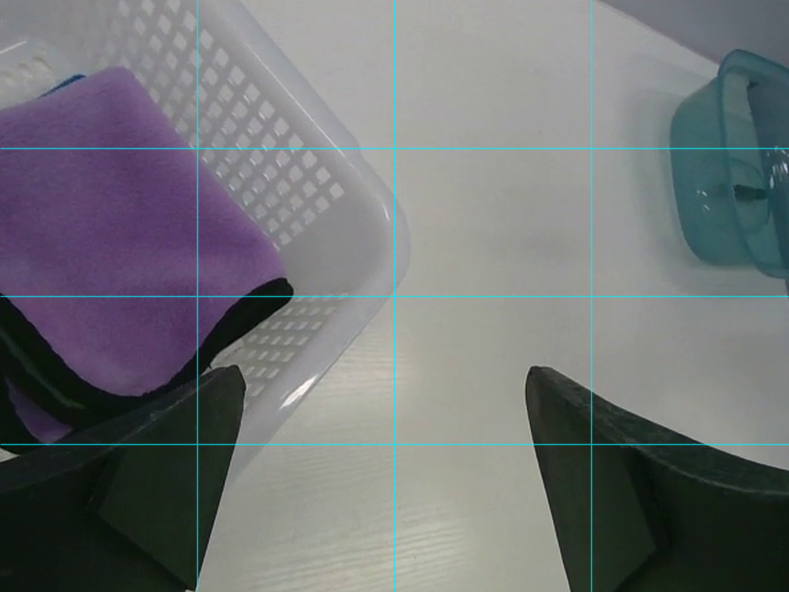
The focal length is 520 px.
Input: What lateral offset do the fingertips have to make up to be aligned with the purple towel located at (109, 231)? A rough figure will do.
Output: The left/right gap between the gripper fingers and the purple towel located at (109, 231) measures 13 centimetres left.
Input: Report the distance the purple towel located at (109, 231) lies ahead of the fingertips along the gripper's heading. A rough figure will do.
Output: The gripper's remaining advance to be level with the purple towel located at (109, 231) is 10 centimetres.
